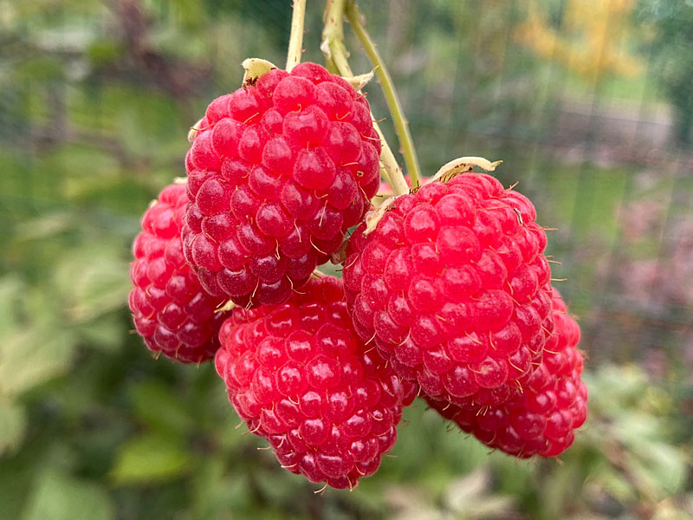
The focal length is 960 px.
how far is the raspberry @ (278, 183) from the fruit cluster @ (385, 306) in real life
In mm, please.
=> 17 mm
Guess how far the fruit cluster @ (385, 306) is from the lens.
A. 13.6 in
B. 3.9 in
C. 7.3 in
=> B. 3.9 in
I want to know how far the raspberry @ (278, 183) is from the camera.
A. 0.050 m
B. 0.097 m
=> B. 0.097 m
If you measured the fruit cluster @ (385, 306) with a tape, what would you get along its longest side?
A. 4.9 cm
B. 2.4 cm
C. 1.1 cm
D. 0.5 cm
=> A. 4.9 cm
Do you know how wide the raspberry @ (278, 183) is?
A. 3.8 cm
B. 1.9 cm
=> B. 1.9 cm
